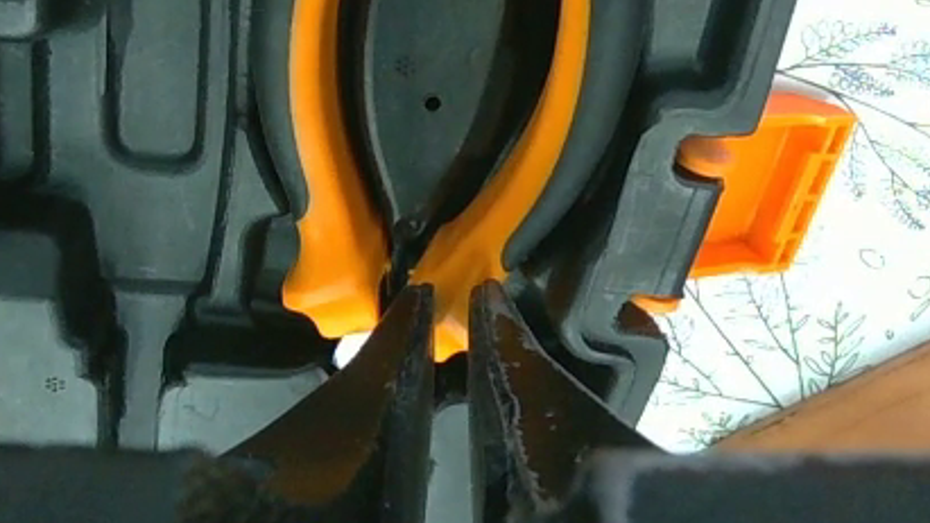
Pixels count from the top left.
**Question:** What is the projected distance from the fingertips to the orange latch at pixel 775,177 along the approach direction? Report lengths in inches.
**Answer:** Around 1.4in.

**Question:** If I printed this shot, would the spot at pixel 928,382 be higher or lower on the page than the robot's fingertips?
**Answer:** Lower.

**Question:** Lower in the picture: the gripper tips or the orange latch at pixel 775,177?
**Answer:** The gripper tips.

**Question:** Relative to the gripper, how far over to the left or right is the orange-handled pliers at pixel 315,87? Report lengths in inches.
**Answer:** Left 0.8in.

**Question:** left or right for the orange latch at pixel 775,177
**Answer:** Right.

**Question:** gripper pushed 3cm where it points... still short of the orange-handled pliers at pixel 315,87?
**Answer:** Nope.

